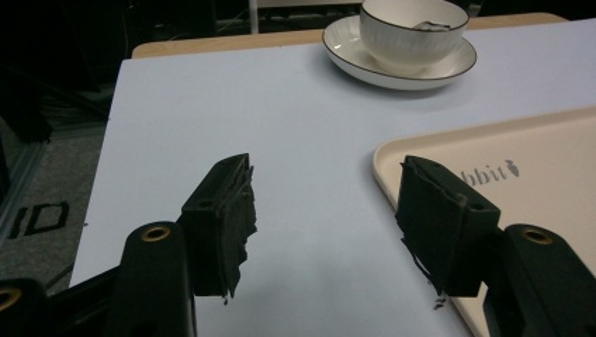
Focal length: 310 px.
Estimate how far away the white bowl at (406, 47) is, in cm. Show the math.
Actual size: about 10.0 cm
Edge pixels: (361, 36), (461, 36)
Size in the image = 461 - 361 = 100 px
Depth = focal length * actual size / size in the image = 310 * 10.0 / 100 = 31.0 cm
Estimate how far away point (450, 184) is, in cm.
8.3
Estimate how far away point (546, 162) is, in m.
0.268
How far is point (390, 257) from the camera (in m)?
0.201
